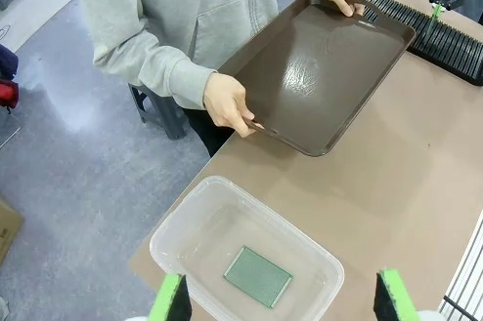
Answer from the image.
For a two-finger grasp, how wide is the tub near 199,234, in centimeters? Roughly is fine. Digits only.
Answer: 21
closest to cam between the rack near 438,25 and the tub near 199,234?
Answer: tub
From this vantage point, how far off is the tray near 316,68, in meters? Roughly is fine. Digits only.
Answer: 0.69
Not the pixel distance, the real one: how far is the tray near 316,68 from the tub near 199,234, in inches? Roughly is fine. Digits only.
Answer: 17
